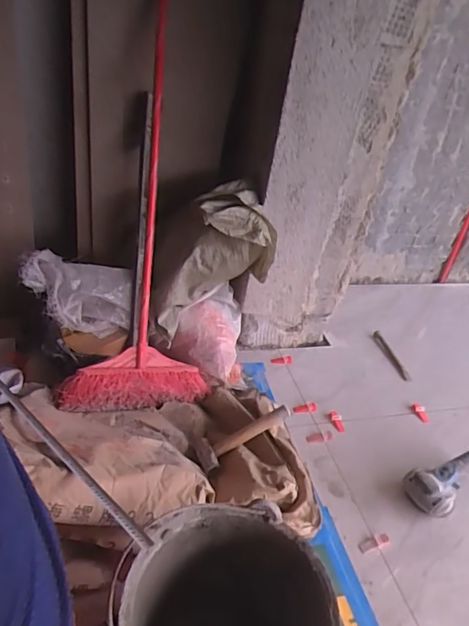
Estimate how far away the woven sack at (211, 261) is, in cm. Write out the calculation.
Edges: (149, 319), (275, 231)
Physical span parallel to the image plane ≈ 42.2 cm
Span in pixels = sqrt((275 - 149)^2 + (319 - 231)^2) = 154 px
Focal length ≈ 470 px
Distance = focal length * physical span / span in pixels = 470 * 42.2 / 154 = 128.8 cm
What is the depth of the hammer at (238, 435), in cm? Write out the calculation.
Edges: (200, 463), (284, 405)
Physical span parallel to the image plane ≈ 24.8 cm
Span in pixels = sqrt((284 - 200)^2 + (463 - 405)^2) = 102 px
Distance = focal length * physical span / span in pixels = 470 * 24.8 / 102 = 114.3 cm
